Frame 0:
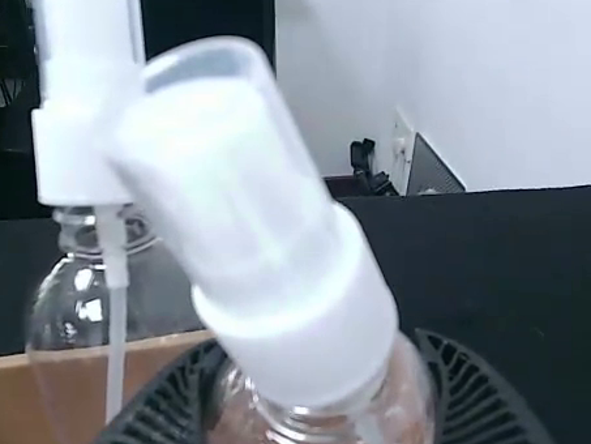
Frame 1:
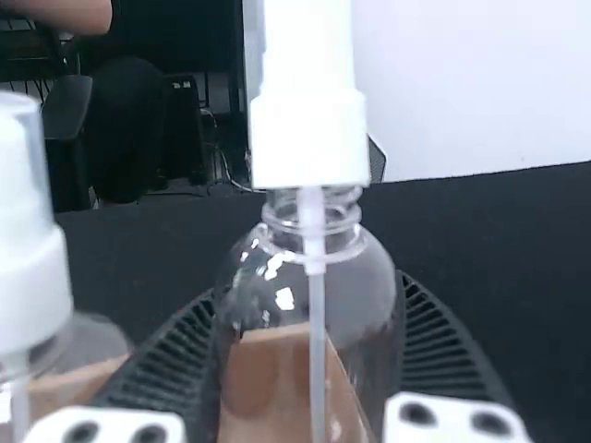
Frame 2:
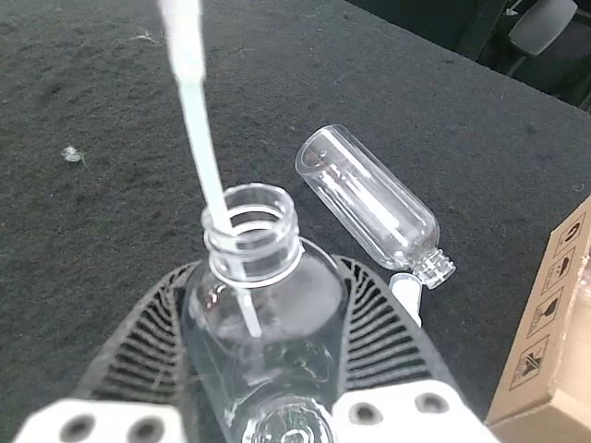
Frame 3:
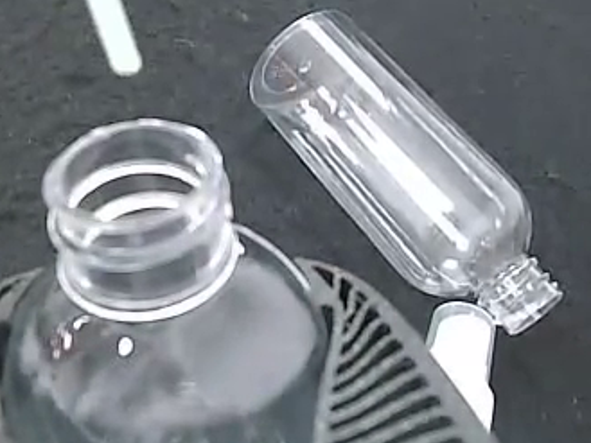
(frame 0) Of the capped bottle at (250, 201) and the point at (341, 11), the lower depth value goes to the capped bottle at (250, 201).
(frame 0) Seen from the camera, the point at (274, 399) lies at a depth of 95 mm.
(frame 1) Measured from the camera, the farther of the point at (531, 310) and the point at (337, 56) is the point at (531, 310).
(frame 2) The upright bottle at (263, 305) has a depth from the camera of 103 mm.
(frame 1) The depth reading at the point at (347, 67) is 98 mm.
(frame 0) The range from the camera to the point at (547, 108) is 760 mm.
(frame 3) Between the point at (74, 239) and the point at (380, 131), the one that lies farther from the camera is the point at (380, 131).
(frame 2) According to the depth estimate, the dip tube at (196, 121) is 81 mm from the camera.
